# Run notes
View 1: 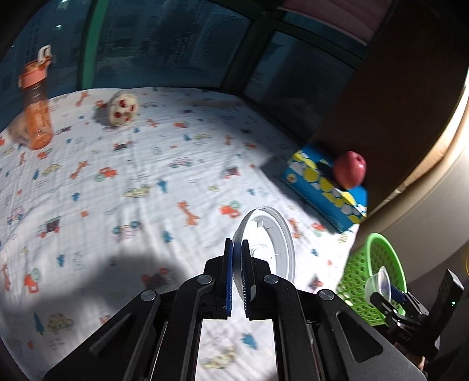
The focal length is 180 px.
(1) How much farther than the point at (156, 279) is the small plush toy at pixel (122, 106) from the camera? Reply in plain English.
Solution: The additional distance from the camera to the small plush toy at pixel (122, 106), beyond the point at (156, 279), is 0.110 m.
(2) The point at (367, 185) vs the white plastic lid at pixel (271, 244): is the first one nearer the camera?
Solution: no
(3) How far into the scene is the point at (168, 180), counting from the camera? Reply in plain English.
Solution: The point at (168, 180) is at a depth of 0.313 m.
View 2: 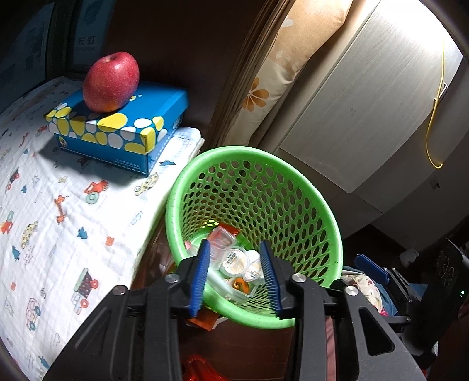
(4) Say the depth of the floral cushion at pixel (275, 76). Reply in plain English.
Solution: From the look of it, the floral cushion at pixel (275, 76) is 0.467 m from the camera.
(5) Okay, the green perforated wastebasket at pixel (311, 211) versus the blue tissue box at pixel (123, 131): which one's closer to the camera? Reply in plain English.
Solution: Comparing the green perforated wastebasket at pixel (311, 211) with the blue tissue box at pixel (123, 131), the nearer to the camera is the blue tissue box.
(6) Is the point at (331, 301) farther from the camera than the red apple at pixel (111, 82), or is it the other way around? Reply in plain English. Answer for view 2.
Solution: As for the point at (331, 301) and the red apple at pixel (111, 82), the farther away is the red apple at pixel (111, 82).
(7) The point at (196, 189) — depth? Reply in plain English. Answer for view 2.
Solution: From where the picture was taken, the point at (196, 189) is about 0.265 m away.
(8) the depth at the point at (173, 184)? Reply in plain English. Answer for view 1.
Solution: The z-distance from the camera to the point at (173, 184) is 0.312 m.
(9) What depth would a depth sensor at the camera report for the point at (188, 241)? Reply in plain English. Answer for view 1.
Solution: The distance from the camera to the point at (188, 241) is 0.257 m.
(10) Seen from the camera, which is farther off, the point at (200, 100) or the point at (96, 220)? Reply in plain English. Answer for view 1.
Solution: Of the point at (200, 100) and the point at (96, 220), the one farther from the camera is the point at (200, 100).
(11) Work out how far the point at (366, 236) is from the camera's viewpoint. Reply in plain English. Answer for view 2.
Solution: The estimated depth of the point at (366, 236) from the camera is 1.415 m.
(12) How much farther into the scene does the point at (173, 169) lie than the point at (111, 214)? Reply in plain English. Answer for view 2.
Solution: The distance from the camera to the point at (173, 169) minus the distance to the point at (111, 214) comes out to 0.065 m.
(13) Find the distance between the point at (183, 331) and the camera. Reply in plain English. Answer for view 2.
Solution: The point at (183, 331) appears at a camera distance of 0.578 m.
